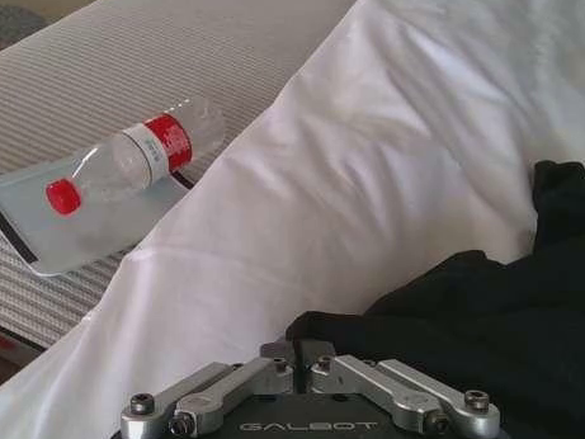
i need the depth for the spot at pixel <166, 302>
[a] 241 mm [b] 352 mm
a
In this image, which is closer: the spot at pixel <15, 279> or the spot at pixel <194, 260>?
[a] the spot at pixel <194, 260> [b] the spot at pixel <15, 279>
a
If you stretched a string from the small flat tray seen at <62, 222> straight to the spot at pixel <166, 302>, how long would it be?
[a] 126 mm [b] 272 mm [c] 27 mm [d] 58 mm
b
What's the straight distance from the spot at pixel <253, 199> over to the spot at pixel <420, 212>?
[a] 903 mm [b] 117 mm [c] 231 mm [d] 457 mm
b
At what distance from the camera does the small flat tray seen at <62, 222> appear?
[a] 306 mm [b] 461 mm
b
